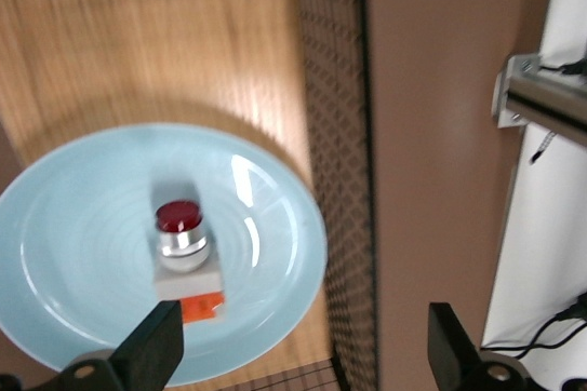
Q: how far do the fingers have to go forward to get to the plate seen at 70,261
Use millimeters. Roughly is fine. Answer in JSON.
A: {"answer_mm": 74}
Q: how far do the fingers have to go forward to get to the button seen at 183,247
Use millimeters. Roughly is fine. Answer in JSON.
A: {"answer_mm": 63}
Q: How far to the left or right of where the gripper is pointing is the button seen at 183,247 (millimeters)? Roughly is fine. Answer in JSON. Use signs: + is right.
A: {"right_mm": -70}
